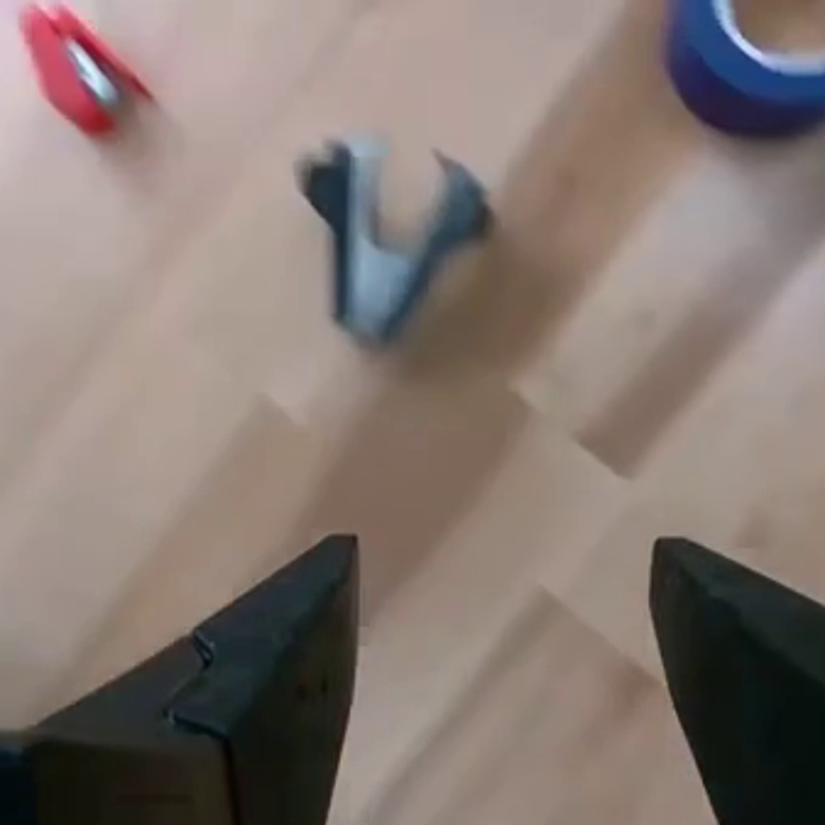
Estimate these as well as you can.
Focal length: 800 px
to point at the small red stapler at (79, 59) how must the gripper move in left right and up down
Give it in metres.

left: 0.119 meters and up: 0.085 meters

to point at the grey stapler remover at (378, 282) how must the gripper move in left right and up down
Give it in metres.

left: 0.027 meters and up: 0.022 meters

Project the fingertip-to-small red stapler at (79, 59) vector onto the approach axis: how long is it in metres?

0.169 meters

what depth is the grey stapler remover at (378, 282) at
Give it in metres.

0.228 meters

